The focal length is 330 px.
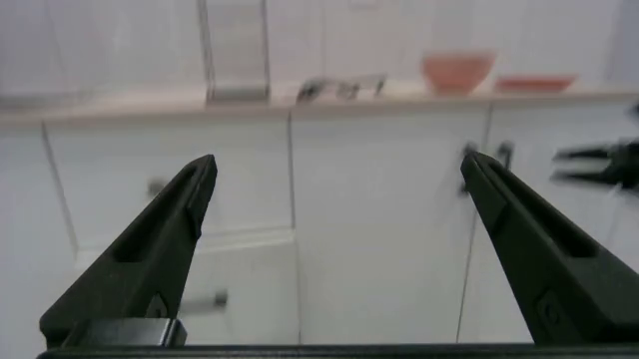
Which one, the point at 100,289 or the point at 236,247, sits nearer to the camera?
the point at 100,289

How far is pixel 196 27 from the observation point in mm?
648

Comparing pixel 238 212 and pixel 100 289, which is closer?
pixel 100 289

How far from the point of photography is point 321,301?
70.5cm

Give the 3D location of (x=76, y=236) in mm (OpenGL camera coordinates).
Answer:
(-418, -91, -566)

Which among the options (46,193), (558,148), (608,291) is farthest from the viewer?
(558,148)

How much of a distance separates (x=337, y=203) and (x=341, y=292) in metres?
0.21

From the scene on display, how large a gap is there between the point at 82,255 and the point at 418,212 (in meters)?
0.64

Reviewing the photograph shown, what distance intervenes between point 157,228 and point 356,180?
21.70 inches

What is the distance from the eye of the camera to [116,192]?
0.56 meters

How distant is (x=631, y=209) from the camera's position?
74.6cm

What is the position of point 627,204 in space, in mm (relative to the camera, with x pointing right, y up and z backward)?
(721, -48, -752)

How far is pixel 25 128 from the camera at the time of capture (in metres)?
0.50

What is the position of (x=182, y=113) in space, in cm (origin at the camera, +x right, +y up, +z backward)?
(-21.8, 11.5, -52.8)

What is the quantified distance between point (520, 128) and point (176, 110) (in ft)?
2.18

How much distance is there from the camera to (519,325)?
86.4cm

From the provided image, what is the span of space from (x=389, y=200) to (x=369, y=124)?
0.17m

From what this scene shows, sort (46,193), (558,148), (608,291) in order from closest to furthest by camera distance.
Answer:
(608,291)
(46,193)
(558,148)

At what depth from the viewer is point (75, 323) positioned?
0.07m

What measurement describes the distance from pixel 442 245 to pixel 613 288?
2.291 ft

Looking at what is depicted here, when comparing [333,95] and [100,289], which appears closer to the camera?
[100,289]

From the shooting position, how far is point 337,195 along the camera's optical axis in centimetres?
63.5

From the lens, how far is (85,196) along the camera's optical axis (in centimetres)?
55.0
